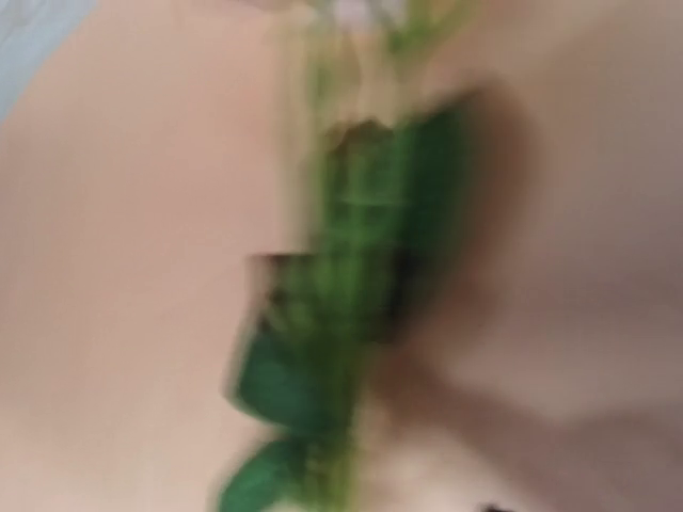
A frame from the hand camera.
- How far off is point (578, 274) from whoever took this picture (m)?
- Roughly 0.101 meters.
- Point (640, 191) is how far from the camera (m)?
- Roughly 0.095 meters.
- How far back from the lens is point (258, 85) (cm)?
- Roughly 14.5 centimeters.
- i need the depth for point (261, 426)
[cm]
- Roughly 13.9 centimeters.
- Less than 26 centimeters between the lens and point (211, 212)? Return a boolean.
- True
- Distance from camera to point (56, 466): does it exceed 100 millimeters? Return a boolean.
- True
